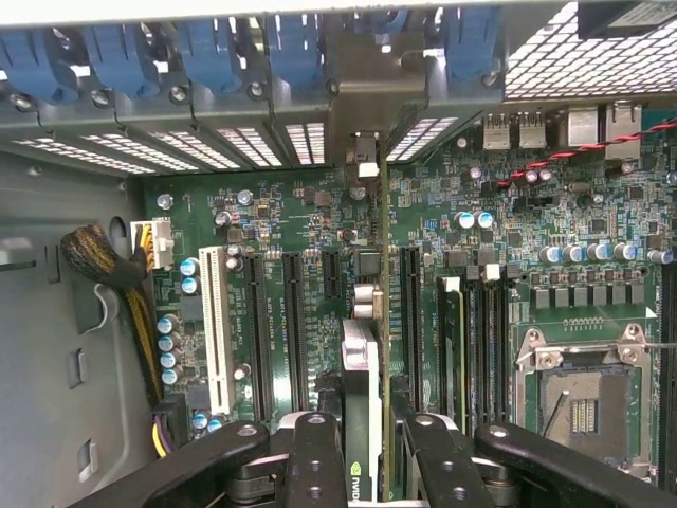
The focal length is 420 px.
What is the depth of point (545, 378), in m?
0.226
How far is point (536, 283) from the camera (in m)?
0.223
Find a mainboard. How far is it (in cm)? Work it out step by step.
Position in the image: (525, 304)
Endpoints: (155, 274), (661, 308)
Size in the image = sqrt((661 - 155)**2 + (308 - 274)**2) = 507 px
True size ~ 27.5 cm
Distance from the camera = focal length * true size / size in the image = 420 * 27.5 / 507 = 22.8 cm
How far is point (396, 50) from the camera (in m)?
0.106
